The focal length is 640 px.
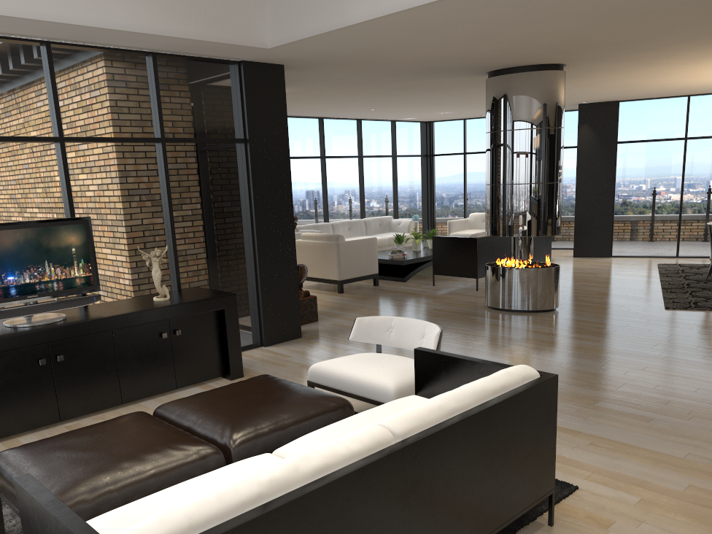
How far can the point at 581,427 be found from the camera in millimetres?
4109

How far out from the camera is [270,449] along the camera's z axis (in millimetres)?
3148

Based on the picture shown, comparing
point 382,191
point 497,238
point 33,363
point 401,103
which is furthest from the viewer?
point 382,191

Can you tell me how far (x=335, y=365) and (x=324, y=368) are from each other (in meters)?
0.08

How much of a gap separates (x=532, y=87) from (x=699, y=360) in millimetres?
3425

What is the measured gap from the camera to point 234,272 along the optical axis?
6330 millimetres

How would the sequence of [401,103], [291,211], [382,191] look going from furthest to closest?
[382,191], [401,103], [291,211]

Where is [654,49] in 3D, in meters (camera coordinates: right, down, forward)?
(2.95, -2.13, 6.62)

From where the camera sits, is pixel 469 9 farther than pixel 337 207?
No

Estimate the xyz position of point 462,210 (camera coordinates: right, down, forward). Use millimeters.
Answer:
(2314, -1218, 14239)

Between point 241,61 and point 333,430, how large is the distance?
14.0ft

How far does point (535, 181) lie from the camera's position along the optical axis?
7.35 meters

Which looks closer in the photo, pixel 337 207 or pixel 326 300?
pixel 326 300

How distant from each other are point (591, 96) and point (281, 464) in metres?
10.2

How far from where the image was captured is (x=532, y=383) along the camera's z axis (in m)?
2.74

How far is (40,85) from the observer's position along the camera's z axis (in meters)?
5.03

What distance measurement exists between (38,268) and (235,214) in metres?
2.10

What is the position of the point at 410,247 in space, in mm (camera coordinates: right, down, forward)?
(990, -344, 11829)

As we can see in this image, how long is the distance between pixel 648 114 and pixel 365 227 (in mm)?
5347

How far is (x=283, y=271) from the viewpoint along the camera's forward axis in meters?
6.62

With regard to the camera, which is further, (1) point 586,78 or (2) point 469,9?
(1) point 586,78

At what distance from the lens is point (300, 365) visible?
579 centimetres

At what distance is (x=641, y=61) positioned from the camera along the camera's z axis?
24.0ft
